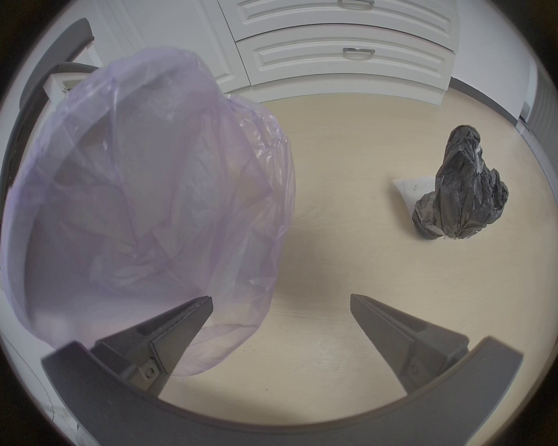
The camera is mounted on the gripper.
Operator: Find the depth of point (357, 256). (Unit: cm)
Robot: I'd estimate 20.4 cm.
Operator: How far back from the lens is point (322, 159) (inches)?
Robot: That's 11.9 in.
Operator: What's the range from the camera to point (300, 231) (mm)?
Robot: Point (300, 231) sits about 242 mm away.
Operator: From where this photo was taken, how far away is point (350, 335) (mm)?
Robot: Maybe 160 mm.
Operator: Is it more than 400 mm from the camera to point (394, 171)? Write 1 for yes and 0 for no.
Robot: 0
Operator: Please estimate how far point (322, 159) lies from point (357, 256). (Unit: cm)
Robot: That's roughly 21.0 cm.
